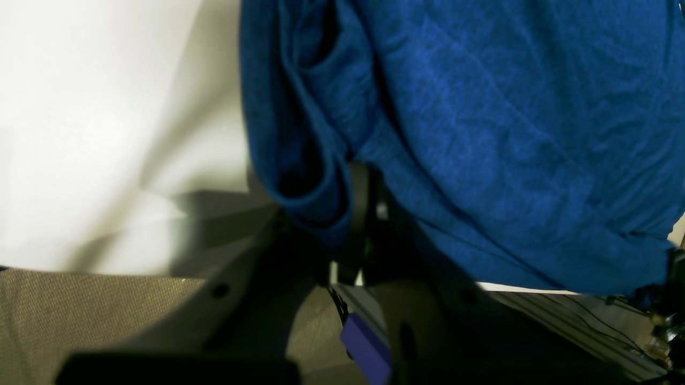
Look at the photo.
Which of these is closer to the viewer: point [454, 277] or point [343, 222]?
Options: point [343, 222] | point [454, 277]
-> point [454, 277]
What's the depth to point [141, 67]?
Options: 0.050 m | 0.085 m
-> 0.085 m
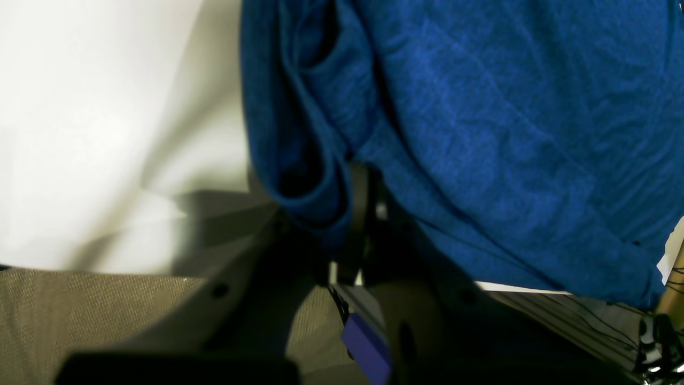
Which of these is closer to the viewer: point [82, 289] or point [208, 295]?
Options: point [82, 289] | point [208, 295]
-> point [208, 295]
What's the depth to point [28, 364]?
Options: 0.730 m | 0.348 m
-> 0.730 m
